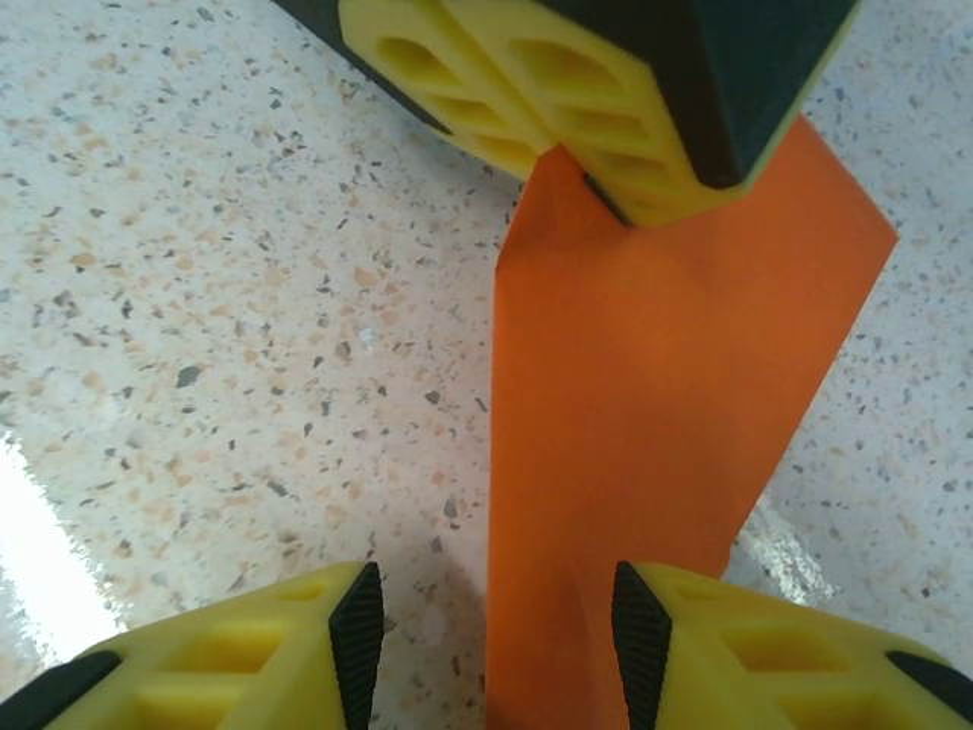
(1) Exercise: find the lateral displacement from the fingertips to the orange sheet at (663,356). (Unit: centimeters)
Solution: right 3.6 cm
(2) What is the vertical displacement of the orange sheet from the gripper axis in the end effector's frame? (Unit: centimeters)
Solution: up 1.8 cm
